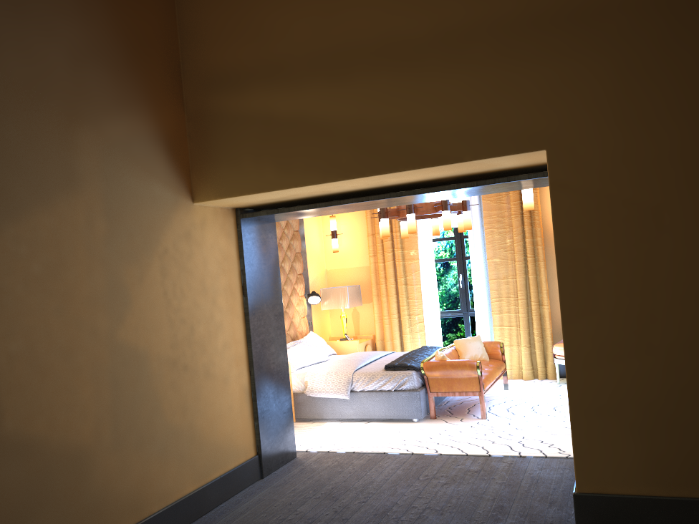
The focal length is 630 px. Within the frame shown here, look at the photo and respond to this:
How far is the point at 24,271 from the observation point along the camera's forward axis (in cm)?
327

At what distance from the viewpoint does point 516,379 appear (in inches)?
328

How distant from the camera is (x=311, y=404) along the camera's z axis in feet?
22.6

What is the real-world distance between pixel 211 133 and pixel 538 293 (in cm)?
519

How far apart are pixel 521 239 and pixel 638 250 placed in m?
4.75

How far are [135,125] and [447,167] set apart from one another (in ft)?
6.67

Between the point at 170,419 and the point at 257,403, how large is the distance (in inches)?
40.5

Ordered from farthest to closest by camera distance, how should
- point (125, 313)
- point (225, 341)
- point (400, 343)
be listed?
1. point (400, 343)
2. point (225, 341)
3. point (125, 313)

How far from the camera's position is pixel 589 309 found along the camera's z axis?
362 cm

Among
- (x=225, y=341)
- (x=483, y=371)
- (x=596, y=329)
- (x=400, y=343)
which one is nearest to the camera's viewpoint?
(x=596, y=329)

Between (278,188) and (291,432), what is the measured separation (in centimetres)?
234

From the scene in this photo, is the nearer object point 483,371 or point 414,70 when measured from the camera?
point 414,70

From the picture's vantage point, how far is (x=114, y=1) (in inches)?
161

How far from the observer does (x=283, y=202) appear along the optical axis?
5037 mm

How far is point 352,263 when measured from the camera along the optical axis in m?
9.37

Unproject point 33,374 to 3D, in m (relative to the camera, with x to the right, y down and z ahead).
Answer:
(-1.62, 0.58, 3.26)

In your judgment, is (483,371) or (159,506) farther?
(483,371)

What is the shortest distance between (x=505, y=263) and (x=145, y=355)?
217 inches

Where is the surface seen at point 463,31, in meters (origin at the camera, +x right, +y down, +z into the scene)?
(0.69, -1.40, 3.88)

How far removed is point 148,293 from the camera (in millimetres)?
4115

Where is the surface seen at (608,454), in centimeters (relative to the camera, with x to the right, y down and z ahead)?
(148, 110, 359)

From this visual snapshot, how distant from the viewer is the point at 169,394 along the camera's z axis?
13.8 feet

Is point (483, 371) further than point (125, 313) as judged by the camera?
Yes
